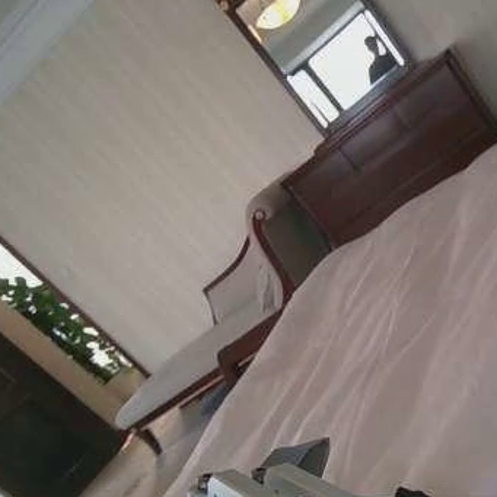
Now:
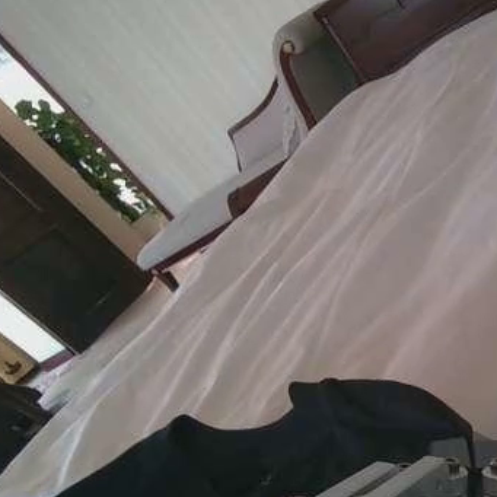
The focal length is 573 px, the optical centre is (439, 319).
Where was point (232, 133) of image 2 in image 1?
[207, 291]
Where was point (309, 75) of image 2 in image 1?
[280, 236]
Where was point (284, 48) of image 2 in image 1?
[257, 216]
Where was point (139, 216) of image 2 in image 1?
[112, 376]
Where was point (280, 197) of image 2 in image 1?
[277, 355]
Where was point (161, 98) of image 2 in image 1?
[138, 266]
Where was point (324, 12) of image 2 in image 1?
[289, 182]
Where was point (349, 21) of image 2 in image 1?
[311, 186]
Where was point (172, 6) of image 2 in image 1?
[150, 187]
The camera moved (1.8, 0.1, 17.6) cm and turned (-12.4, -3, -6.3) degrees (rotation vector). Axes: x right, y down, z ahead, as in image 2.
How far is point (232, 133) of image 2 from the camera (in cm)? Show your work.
Same point in image 1: (207, 291)
Lens distortion: small
Without the rotation = (207, 291) rotated by (12.4, 3, 6.3) degrees = (244, 141)
Parallax in x = 244 - 232 = 12 px
Pixels from centre = 244 - 439 = -195 px
Depth = (focal length × move right - pixels from centre × move ahead) / parallax = (573 × 1.8 - (-195) × 17.6) / 12 = (1031.4 - (-3432)) / 12 = 4463.4 / 12 = 371.9 cm
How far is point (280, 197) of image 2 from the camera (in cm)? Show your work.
Same point in image 1: (277, 355)
Lens distortion: small
Without the rotation = (277, 355) rotated by (12.4, 3, 6.3) degrees = (311, 214)
Parallax in x = 311 - 280 = 31 px
Pixels from centre = 311 - 439 = -128 px
Depth = (focal length × move right - pixels from centre × move ahead) / parallax = (573 × 1.8 - (-128) × 17.6) / 31 = (1031.4 - (-2252.8)) / 31 = 3284.2 / 31 = 105.9 cm
